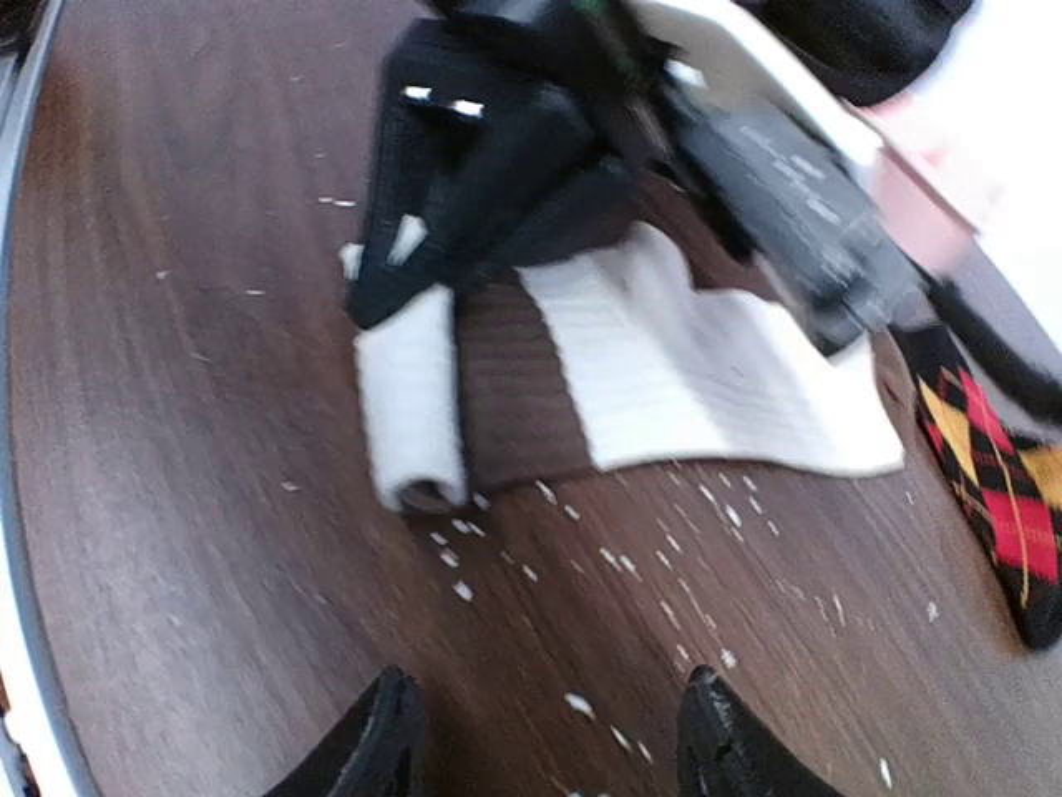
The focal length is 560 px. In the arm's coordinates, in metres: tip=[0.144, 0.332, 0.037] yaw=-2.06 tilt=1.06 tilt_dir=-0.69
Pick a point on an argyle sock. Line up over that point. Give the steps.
Argyle sock: pixel (1004, 474)
Where the gripper would land: (504, 705)
Error right in the image ≈ 0.245 m
Error up in the image ≈ 0.078 m
Image right, in the arm's axes = (cos(yaw), sin(yaw)) = (cos(-2.06), sin(-2.06)) = (-0.470, -0.883)
Image up, in the arm's axes = (-sin(yaw), cos(yaw)) = (0.883, -0.470)
Move = error right · image right + error up · image up = 0.245 · (-0.470, -0.883) + 0.078 · (0.883, -0.470) = (-0.046, -0.253) m
Goal = tip + move = (0.144, 0.332) + (-0.046, -0.253) = (0.098, 0.079) m
Distance to move = √((-0.046)² + (-0.253)²) = 0.257 m
Lined up before moving (within 0.02 m)? 0.257 ≥ 0.02, so no
